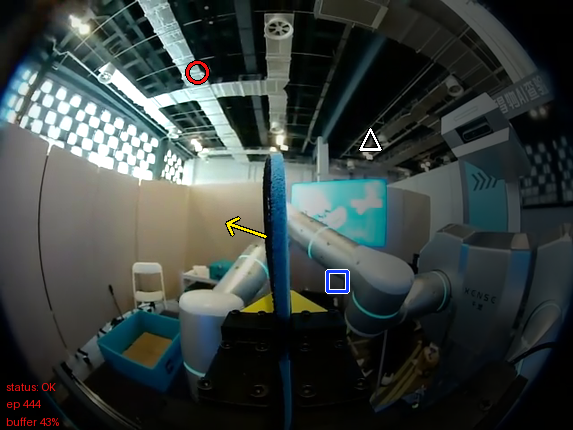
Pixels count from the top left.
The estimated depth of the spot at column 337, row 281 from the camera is 7.2 feet.
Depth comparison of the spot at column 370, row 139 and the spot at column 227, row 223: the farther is the spot at column 370, row 139.
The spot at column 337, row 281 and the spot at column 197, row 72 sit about 16.0 feet from each other.
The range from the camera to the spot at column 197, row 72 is 9.6 feet.
